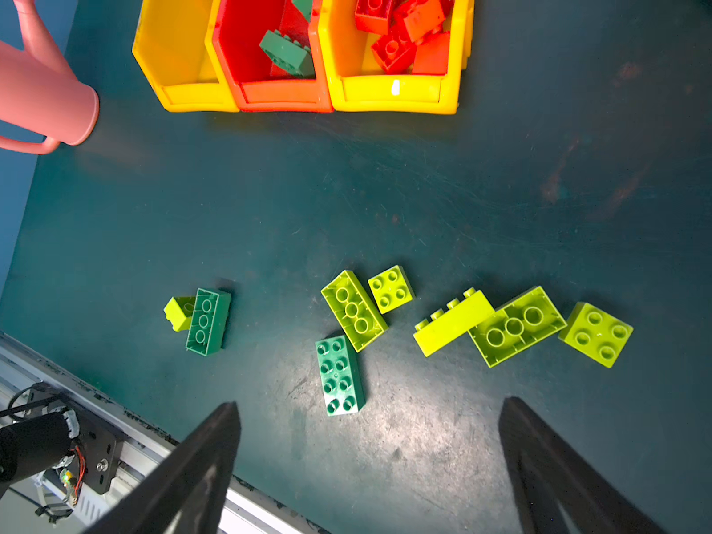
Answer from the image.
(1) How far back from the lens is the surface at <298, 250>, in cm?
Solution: Estimated at 32.9 cm.
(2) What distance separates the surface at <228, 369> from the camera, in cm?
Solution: That's 34.6 cm.
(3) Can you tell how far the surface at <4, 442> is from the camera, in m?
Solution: Maybe 0.334 m.
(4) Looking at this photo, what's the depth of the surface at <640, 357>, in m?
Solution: I'd say 0.226 m.
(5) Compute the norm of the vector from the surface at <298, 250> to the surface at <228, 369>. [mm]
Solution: Straight line: 152 mm.
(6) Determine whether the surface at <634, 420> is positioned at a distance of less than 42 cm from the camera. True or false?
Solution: True
